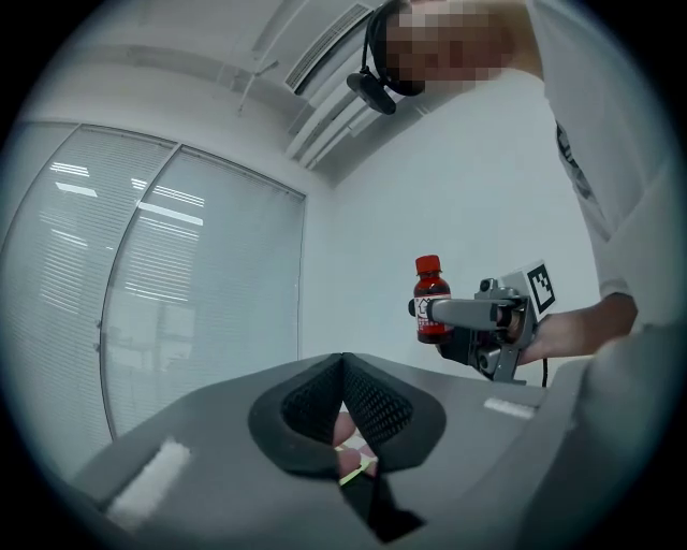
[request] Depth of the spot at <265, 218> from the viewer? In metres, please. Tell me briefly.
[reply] 1.090m, roughly.
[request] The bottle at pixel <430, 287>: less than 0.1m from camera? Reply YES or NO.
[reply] NO
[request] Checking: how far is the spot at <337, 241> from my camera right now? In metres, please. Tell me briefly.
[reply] Estimated at 1.364m.
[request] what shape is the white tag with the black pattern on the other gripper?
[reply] it's square.
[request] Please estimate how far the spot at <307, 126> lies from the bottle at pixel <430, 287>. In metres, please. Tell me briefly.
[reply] They're about 1.619m apart.
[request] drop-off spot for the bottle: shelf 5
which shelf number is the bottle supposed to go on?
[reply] it's supposed to go on shelf 5.
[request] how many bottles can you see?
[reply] just one
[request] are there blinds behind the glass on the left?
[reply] yes, there are blinds behind the glass panels.
